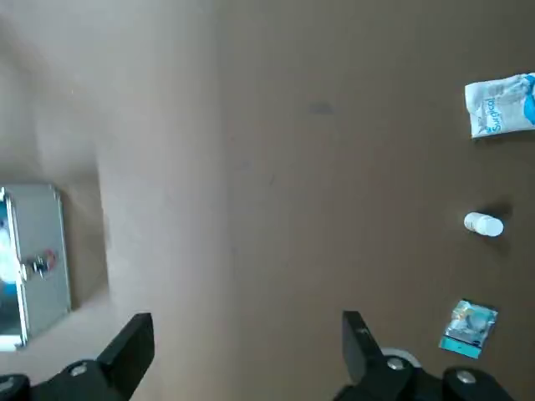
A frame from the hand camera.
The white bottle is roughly 3.4 centimeters across.
